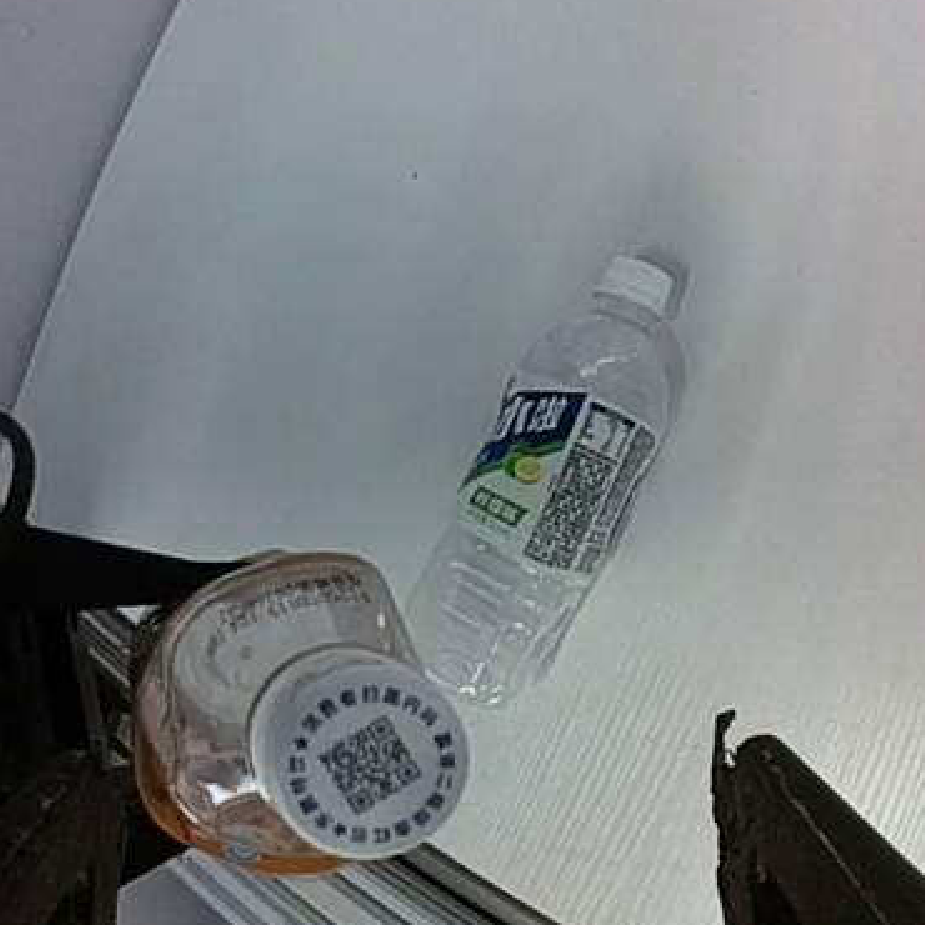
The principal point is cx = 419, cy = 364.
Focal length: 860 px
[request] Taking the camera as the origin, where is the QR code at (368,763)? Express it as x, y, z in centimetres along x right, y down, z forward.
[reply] (-0.7, 5.8, 11.5)
